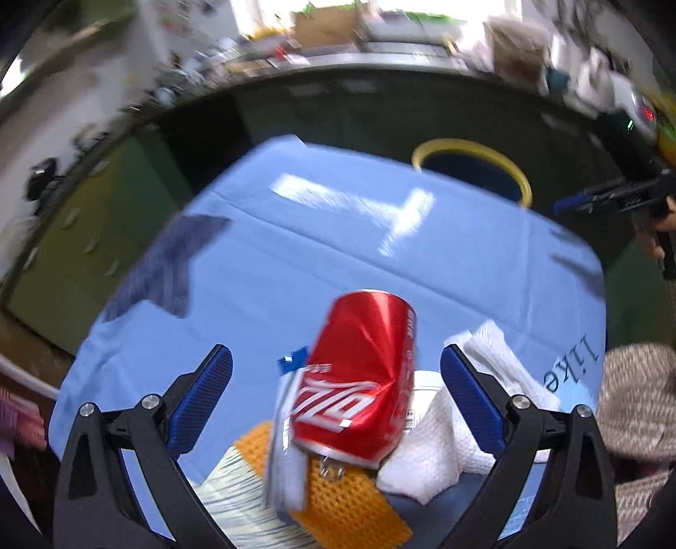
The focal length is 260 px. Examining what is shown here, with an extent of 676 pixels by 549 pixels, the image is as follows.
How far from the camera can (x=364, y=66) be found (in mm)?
564

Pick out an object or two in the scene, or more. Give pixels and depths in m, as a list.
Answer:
- dented red can (359,380): 0.125 m
- white crumpled napkin (456,435): 0.121 m
- white-blue wrapper (287,444): 0.132 m
- blue cloth (296,262): 0.272 m

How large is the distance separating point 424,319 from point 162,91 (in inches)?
64.92

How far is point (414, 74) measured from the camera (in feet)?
1.762

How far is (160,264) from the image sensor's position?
289 millimetres

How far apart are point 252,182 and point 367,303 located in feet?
0.948

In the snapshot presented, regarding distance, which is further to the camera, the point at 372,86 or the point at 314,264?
the point at 372,86

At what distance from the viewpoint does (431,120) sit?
2.109 ft

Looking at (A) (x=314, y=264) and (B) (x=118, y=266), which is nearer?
(A) (x=314, y=264)

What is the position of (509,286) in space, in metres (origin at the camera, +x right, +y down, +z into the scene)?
(0.175, 0.010, 0.220)

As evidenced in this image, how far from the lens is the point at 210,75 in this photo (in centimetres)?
88.4

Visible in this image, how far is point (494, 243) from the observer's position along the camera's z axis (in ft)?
0.825

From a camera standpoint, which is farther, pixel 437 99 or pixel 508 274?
pixel 437 99

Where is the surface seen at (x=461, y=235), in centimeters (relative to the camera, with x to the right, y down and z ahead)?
(14.0, -4.7, 26.5)

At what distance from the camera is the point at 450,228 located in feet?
0.892

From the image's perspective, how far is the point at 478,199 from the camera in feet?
0.964

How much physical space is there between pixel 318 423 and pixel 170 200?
183.2 centimetres

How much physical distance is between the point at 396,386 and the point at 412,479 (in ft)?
0.209
